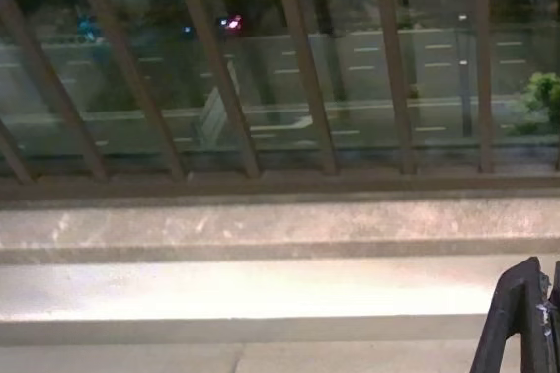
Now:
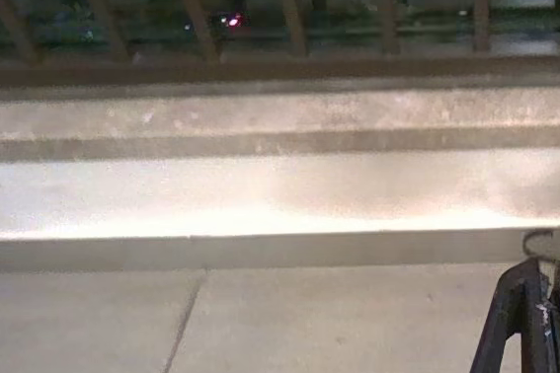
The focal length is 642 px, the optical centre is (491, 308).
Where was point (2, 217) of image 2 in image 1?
[68, 302]
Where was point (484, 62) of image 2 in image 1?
[488, 181]
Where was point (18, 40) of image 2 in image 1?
[92, 165]
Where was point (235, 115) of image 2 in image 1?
[275, 226]
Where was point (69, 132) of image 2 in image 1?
[134, 241]
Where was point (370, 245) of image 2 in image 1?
[388, 325]
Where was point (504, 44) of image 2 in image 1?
[505, 166]
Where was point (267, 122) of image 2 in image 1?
[302, 233]
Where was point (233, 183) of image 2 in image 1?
[270, 276]
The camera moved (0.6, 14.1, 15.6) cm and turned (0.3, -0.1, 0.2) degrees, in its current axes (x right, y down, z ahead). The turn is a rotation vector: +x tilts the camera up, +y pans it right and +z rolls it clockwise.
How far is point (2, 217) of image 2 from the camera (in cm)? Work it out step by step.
Same point in image 1: (68, 302)
Lens distortion: too large to triangulate
Depth by eye: about 101.1 cm
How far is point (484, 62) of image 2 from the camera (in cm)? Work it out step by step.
Same point in image 1: (488, 181)
Lens distortion: small
Without the rotation = (488, 181) rotated by (-0.3, 0.1, -0.2) degrees = (489, 184)
Shift in y = 184 - 62 = 122 px
Pixels from centre = 184 - 308 = -124 px
Depth = (focal length * move down - pixels from centre * move ahead) / shift = (642 * 14.1 - (-124) * 15.6) / 122 = (9052.2 - (-1934.4)) / 122 = 10986.6 / 122 = 90.1 cm
